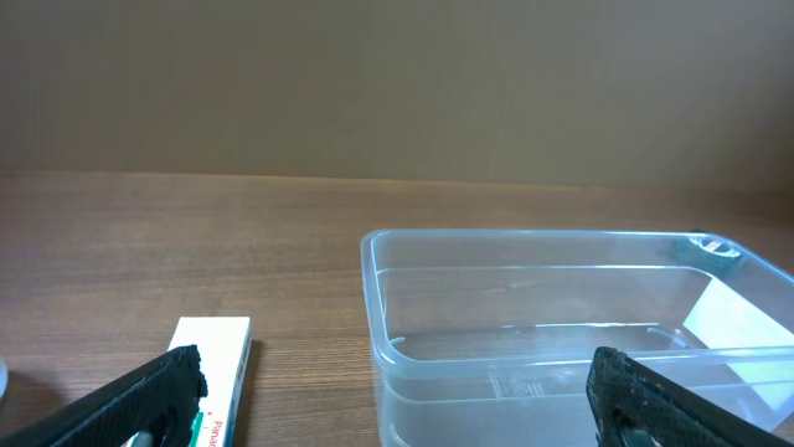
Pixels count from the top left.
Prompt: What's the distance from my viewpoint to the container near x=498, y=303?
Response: 345 mm

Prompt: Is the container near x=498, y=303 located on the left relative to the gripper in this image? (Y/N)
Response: N

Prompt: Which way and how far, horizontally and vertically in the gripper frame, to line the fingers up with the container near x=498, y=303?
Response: right by 85 mm, then down by 140 mm

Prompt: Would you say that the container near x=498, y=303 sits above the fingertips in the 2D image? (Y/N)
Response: Y

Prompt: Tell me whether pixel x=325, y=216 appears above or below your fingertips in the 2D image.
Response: above

